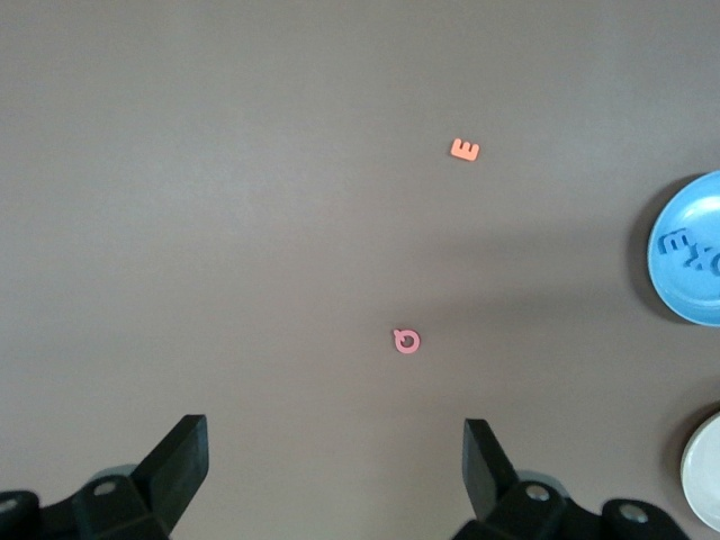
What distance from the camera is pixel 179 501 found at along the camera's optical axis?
0.422 feet

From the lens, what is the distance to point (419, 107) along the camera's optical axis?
0.546 meters

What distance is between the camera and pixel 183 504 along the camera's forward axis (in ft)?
0.427

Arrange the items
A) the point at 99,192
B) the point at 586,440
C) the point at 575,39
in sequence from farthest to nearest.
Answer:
the point at 586,440 > the point at 99,192 > the point at 575,39

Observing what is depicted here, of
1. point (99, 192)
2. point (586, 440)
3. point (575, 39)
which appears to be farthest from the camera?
point (586, 440)

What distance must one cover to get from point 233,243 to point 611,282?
1.653 feet

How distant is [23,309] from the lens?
1.964 feet

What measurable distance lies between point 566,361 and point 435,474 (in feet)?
0.796

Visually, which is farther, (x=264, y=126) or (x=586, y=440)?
(x=586, y=440)

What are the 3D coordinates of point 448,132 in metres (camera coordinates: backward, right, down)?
(-0.550, 0.107, -0.180)

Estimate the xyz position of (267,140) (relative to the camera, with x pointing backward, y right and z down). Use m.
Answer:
(-0.556, -0.123, -0.173)

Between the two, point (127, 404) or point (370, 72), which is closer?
point (370, 72)

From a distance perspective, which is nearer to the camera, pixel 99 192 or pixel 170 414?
pixel 99 192

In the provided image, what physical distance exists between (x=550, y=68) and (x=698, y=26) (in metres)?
0.178

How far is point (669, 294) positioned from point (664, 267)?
3.6cm

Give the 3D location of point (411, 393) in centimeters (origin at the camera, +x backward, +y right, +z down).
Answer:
(-60.4, 6.6, 16.4)

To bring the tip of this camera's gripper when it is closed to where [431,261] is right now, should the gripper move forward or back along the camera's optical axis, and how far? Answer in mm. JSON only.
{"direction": "forward", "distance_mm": 411}

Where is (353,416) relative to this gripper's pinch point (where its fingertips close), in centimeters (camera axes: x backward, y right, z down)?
(-44.7, -0.3, 13.7)

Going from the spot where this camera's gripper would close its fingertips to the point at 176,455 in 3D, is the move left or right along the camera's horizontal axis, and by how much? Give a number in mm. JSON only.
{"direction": "left", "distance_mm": 44}

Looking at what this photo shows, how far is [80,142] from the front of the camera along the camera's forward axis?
0.562m

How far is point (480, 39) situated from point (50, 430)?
0.794 metres

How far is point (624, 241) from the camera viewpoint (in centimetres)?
56.5

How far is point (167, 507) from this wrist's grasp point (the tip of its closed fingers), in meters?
0.062

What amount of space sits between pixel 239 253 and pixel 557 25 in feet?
1.611

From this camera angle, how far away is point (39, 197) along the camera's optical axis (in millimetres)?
574

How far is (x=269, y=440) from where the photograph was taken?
62.0 cm

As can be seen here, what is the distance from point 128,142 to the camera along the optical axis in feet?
1.839
